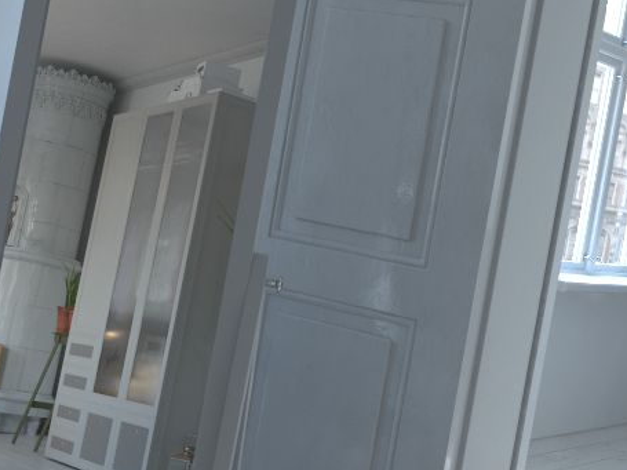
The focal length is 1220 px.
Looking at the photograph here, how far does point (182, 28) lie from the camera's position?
7.40 ft

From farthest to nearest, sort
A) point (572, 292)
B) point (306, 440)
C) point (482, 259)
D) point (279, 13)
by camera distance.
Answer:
point (572, 292) > point (306, 440) > point (482, 259) > point (279, 13)

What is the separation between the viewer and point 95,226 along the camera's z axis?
225 cm

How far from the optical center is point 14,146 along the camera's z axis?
2255 mm

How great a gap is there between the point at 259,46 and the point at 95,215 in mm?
428

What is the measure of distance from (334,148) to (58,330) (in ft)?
2.77

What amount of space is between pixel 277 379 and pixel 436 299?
45 centimetres

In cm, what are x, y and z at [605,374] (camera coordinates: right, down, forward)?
(142, 68, 586)

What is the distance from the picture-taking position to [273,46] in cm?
223

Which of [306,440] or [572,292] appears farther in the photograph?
[572,292]

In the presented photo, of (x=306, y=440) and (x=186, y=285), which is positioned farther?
(x=306, y=440)

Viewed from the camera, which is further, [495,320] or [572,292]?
[572,292]

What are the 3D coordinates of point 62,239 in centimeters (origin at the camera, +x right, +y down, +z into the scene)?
(-45, 1, 225)

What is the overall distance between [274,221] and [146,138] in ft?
2.26

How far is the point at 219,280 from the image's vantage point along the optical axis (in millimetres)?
2232

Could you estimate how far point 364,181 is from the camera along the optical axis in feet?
9.08

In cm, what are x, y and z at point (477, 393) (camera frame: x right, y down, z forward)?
(37, 35, 271)

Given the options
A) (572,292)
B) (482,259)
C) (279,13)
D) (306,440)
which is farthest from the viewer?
(572,292)

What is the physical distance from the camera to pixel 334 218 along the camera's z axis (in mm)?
2806

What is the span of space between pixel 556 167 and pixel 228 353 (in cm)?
100

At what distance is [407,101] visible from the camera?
8.92 ft

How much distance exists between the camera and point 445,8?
268 centimetres

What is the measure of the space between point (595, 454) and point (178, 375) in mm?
3473
